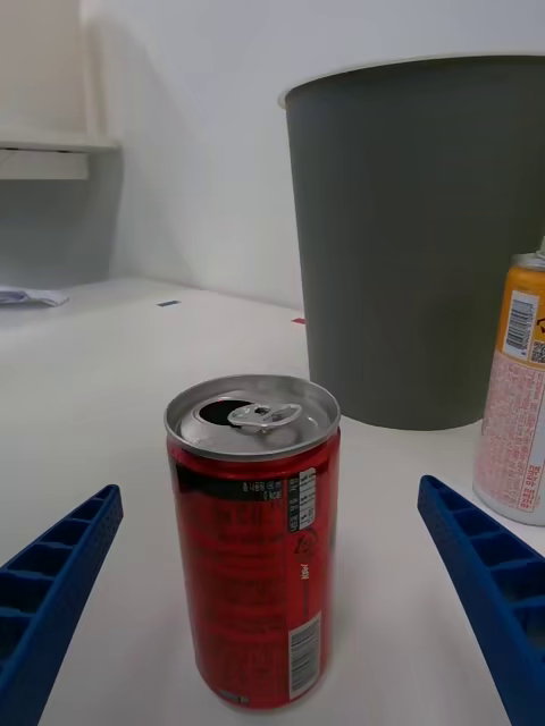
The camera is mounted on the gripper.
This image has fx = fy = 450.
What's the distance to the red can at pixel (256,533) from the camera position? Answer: 0.118 m
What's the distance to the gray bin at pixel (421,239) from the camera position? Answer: 0.264 m
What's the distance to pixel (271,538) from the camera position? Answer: 0.119 m
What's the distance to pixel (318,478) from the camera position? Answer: 0.119 m
